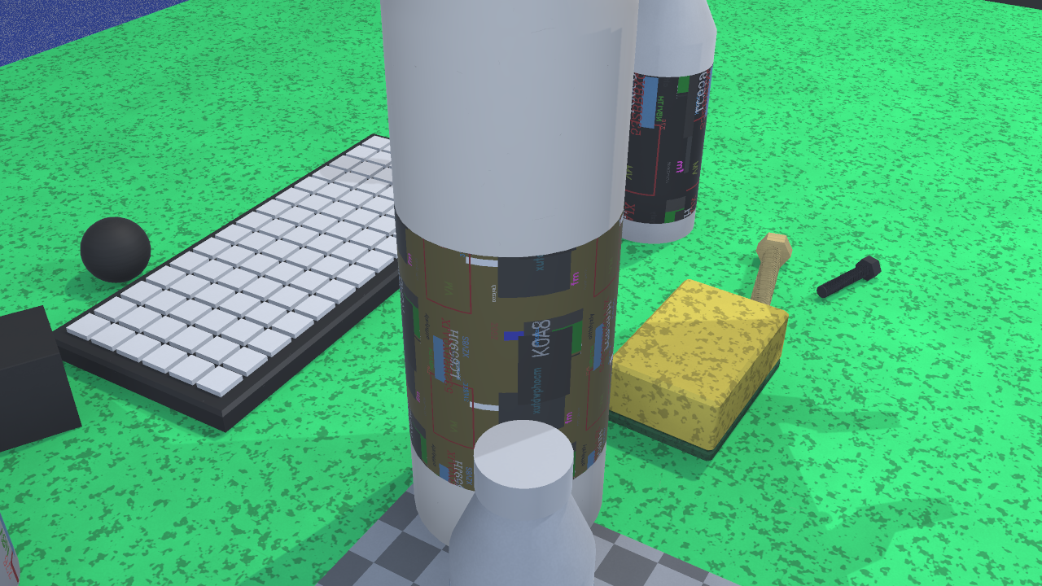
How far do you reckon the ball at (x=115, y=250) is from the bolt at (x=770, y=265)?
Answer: 389 mm
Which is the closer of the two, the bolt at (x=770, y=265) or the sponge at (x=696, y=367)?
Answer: the sponge
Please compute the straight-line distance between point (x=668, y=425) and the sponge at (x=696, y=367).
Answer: 31 mm
